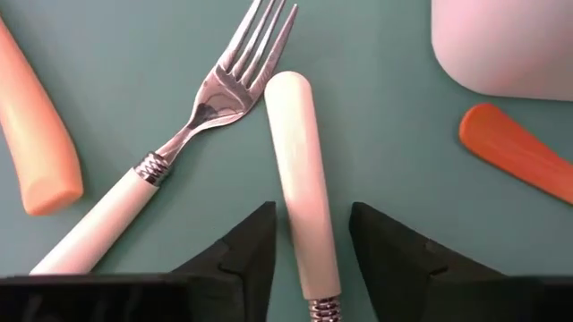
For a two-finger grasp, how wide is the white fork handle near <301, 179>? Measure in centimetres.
roughly 1.5cm
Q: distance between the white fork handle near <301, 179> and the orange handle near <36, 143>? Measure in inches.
~3.7in
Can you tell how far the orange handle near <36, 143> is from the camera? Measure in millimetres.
About 102mm.
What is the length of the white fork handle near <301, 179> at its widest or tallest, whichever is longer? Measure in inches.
Somewhere around 3.1in.
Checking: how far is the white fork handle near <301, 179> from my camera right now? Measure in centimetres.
Around 9.7cm.
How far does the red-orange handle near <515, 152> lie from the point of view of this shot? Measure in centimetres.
That's 10.0cm.
